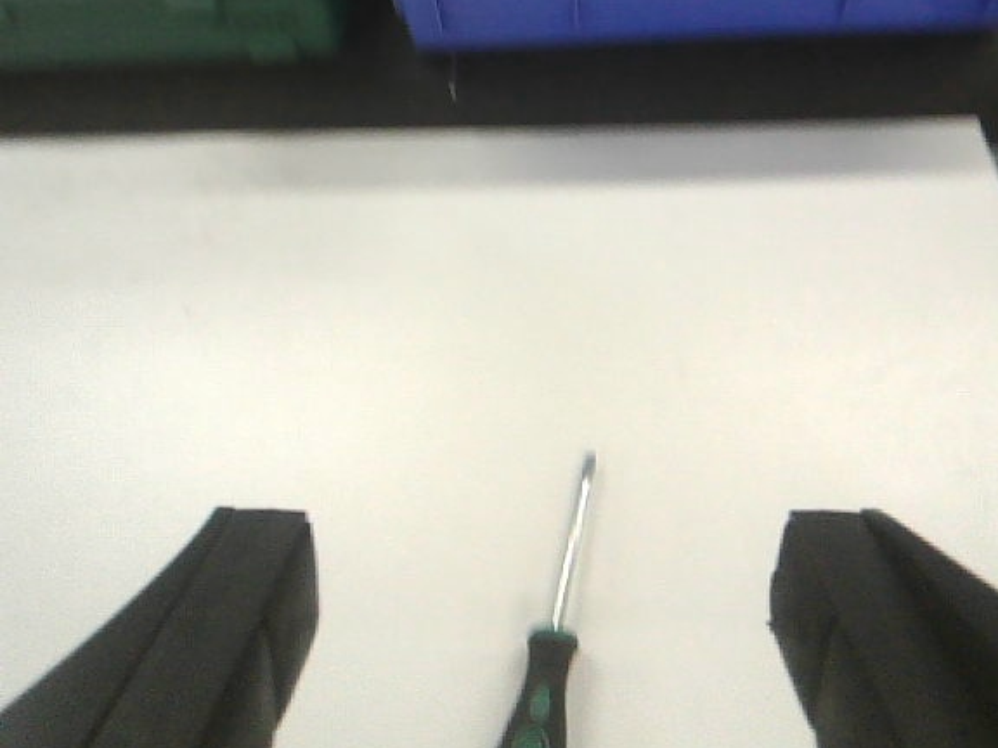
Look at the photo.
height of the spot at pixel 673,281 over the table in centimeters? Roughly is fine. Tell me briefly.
The spot at pixel 673,281 is 0 cm above the table.

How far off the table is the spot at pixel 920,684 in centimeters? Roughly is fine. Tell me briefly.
Measured up from the table, the spot at pixel 920,684 is at 35 cm.

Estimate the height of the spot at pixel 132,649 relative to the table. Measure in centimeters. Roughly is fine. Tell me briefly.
Measured up from the table, the spot at pixel 132,649 is at 36 cm.

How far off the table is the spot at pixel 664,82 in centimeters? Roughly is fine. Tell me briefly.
Measured up from the table, the spot at pixel 664,82 is at 3 cm.

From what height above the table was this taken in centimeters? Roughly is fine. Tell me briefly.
The lens's height over the table is 44 cm.

